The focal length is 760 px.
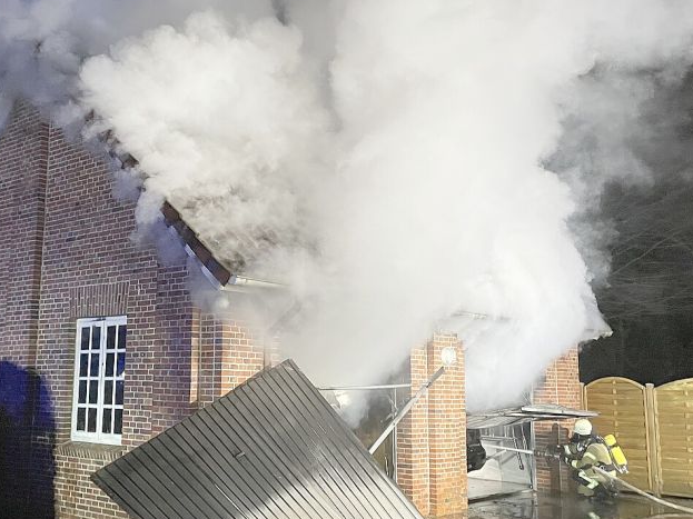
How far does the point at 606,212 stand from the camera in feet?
63.1

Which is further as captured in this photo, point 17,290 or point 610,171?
point 610,171

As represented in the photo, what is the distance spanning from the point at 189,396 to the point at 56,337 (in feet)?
7.75

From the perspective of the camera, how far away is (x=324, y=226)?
319 inches

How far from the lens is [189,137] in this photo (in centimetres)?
832

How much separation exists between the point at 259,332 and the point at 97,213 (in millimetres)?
2463

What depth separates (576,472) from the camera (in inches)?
412

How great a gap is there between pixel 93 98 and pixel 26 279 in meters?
2.39

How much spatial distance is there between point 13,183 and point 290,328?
4.44m

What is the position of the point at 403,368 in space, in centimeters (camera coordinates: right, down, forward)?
(64, 126, 893)

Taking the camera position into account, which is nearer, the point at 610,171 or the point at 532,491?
the point at 532,491

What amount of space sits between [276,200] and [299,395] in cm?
288

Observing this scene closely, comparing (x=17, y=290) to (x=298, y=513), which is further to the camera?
(x=17, y=290)

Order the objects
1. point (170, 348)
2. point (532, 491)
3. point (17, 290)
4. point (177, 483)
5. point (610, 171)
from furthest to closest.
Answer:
point (610, 171) → point (532, 491) → point (17, 290) → point (170, 348) → point (177, 483)

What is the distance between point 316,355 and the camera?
8.05 metres

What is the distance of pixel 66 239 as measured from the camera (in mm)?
8665

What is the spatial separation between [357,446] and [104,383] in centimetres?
344

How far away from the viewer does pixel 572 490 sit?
11.4 meters

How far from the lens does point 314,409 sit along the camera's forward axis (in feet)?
19.7

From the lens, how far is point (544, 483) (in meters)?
11.8

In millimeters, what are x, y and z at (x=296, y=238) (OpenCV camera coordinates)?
(-513, -214, 7729)

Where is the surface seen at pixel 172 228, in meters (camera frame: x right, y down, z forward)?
(-1.68, -0.30, 7.25)

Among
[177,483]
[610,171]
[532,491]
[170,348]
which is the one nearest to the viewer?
[177,483]
